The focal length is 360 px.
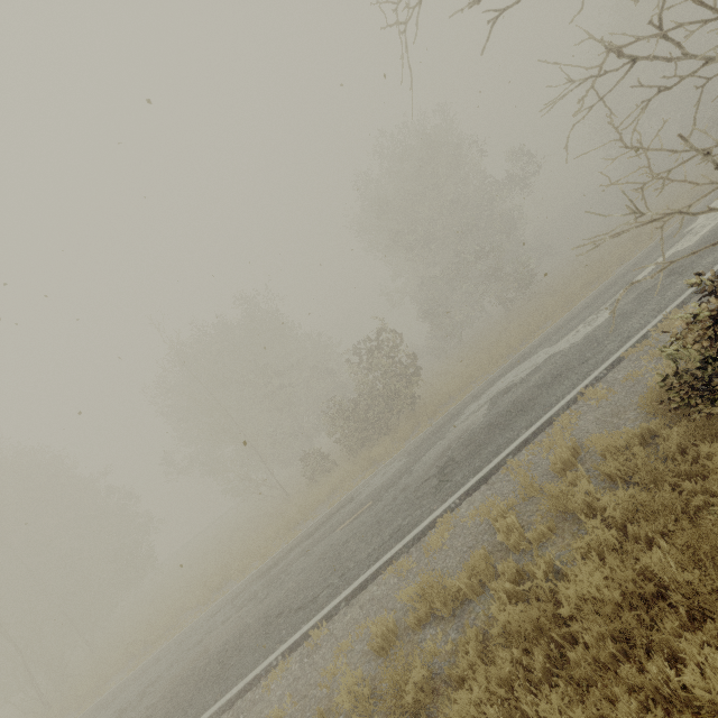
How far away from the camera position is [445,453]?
11.1 metres

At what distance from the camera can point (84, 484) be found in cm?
2988

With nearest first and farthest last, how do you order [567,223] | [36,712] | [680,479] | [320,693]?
[680,479], [320,693], [36,712], [567,223]

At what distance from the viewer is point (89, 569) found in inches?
900

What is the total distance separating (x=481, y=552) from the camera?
5988 mm

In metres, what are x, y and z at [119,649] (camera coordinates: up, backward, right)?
(-14.62, -18.09, -12.07)

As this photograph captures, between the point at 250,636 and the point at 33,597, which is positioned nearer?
the point at 250,636

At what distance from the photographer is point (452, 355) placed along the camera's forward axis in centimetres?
3359

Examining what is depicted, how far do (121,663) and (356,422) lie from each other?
14.7 meters

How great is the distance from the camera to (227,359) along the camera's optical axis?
2747cm

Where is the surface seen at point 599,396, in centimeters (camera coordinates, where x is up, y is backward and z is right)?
(-86, -817, 548)

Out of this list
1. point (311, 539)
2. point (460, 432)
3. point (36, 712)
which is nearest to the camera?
point (460, 432)

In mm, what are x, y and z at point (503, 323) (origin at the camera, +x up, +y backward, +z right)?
(2676, -27188, 10917)

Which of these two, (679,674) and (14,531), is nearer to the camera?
(679,674)

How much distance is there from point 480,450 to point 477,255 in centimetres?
2046

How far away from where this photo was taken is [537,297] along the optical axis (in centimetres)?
2886

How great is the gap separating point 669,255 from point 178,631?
80.5 feet

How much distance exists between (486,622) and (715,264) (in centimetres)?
1173

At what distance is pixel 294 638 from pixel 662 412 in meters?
8.45

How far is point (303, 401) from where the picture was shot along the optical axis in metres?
32.1

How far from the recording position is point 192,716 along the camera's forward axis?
768cm

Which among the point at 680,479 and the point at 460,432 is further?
the point at 460,432
